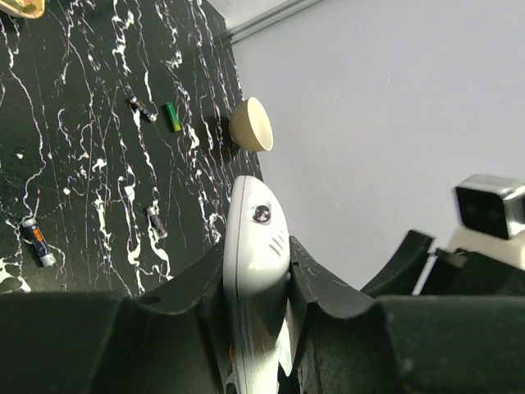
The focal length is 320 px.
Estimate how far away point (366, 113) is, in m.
0.75
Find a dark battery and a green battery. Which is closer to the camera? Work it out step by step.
Dark battery: at (29, 226), depth ≈ 26.4 cm
Green battery: at (174, 118), depth ≈ 48.7 cm
Depths: 26.4 < 48.7
Closer to the camera: dark battery
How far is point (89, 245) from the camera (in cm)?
31.7
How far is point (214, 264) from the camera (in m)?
0.10
